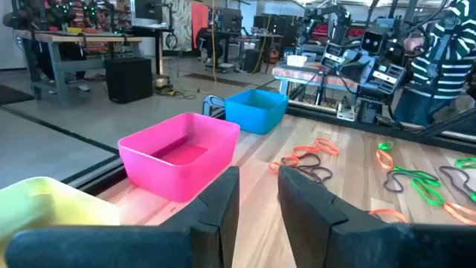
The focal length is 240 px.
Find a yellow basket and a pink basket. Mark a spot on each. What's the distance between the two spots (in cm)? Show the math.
Yellow basket: pixel (42, 203), depth ≈ 25.1 cm
Pink basket: pixel (175, 155), depth ≈ 45.6 cm
Gap across the image ≈ 9.5 cm
Depth gap = 45.6 - 25.1 = 20.5 cm
Distance = √(gap across the image² + depth gap²) = √(9.5² + 20.5²) = 22.6 cm
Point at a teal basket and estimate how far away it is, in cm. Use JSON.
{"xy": [245, 106], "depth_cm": 57.4}
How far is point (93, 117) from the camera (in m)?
2.764
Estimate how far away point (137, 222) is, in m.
0.299
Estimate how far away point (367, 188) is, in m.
0.417
